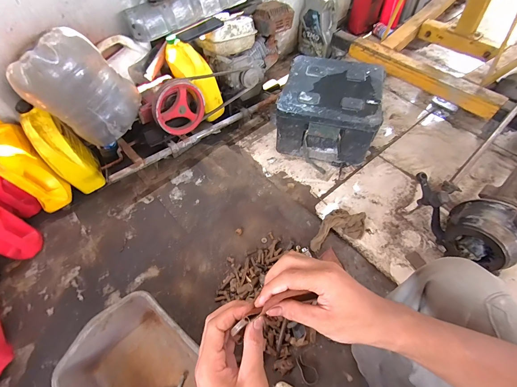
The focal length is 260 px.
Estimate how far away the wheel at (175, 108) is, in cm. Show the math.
Edges: (178, 79), (178, 136)
Real size ≈ 21.0 cm
Size in pixels = 136 - 79 = 57 px
Distance = focal length · real size / size in pixels = 260 · 21.0 / 57 = 95.8 cm
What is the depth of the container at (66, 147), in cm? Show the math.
Edges: (17, 103), (99, 188)
Real size ≈ 43.7 cm
Size in pixels = √((99 - 17)² + (188 - 103)²) = 118 px
Distance = focal length · real size / size in pixels = 260 · 43.7 / 118 = 96.3 cm
